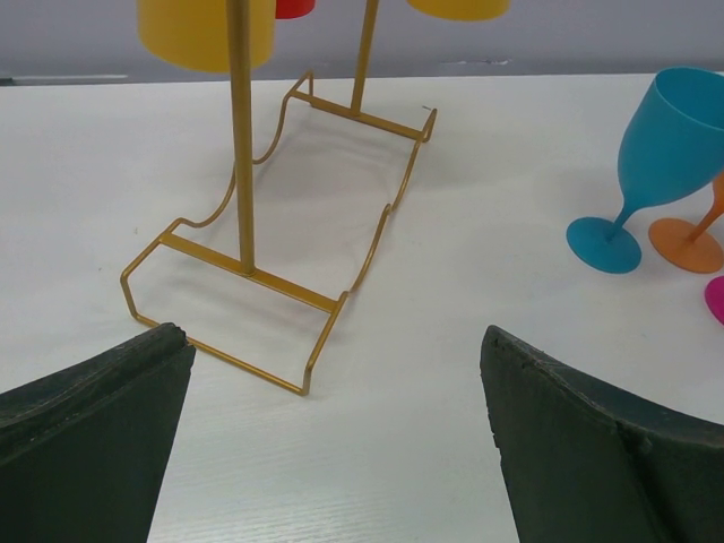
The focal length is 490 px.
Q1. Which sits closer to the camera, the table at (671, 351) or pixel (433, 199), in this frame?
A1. The table at (671, 351).

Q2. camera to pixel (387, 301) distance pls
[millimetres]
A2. 423 millimetres.

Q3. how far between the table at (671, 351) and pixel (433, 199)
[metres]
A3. 0.254 metres.

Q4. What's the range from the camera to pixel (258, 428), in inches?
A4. 13.4 inches.

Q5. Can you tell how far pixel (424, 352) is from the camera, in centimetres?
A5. 39.6 centimetres.

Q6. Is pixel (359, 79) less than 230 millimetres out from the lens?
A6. No.

